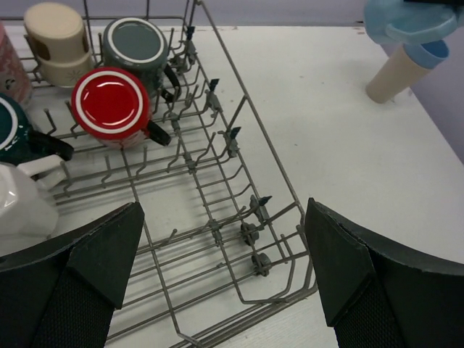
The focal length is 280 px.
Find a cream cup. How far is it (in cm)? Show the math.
Location: (56, 40)
Opposite edges: (33, 50), (86, 38)
Size in pixels = √((86 - 33)² + (50 - 38)²) = 54 px
Physical size ≈ 6.7 cm
Depth = focal length × physical size / size in pixels = 280 × 6.7 / 54 = 34.7 cm
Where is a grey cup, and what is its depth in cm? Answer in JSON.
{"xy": [135, 46], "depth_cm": 37.2}
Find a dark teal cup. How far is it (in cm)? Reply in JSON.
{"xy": [10, 130], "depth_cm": 28.3}
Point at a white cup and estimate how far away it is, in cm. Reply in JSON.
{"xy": [22, 203], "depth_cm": 24.7}
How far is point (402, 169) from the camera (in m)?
0.61
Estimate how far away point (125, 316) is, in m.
0.35
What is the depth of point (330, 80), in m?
0.67
